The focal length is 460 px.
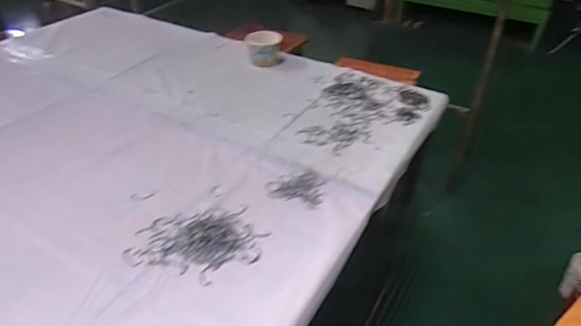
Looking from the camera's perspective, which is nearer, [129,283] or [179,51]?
[129,283]

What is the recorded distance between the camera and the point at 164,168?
3.002 ft

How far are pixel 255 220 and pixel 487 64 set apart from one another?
56.60 inches

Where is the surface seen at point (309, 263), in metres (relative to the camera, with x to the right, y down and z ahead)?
(0.030, 0.155, 0.704)

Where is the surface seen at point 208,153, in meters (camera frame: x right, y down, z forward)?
(-0.172, -0.020, 0.957)

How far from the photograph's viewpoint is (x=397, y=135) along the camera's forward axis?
3.331ft

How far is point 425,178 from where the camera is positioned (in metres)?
2.035

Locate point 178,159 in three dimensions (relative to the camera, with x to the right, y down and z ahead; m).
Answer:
(-0.232, -0.008, 0.942)

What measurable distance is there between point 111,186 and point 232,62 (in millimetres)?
578

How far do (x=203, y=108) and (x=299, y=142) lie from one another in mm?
301

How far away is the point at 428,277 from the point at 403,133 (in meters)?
1.009

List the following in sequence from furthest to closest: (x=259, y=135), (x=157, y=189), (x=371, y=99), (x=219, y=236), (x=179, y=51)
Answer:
(x=179, y=51)
(x=371, y=99)
(x=259, y=135)
(x=157, y=189)
(x=219, y=236)

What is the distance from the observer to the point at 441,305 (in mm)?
1717

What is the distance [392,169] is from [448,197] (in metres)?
1.213

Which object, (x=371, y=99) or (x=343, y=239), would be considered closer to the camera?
(x=343, y=239)

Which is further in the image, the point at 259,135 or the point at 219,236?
the point at 259,135

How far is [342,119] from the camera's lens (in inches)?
42.55

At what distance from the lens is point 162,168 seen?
912 mm

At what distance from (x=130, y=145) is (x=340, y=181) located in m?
0.472

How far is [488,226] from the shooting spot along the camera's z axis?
74.69 inches

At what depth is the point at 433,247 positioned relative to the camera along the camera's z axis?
6.300 ft

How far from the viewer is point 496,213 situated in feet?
6.235

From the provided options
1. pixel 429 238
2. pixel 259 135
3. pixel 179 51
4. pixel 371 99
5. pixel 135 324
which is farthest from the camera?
pixel 429 238
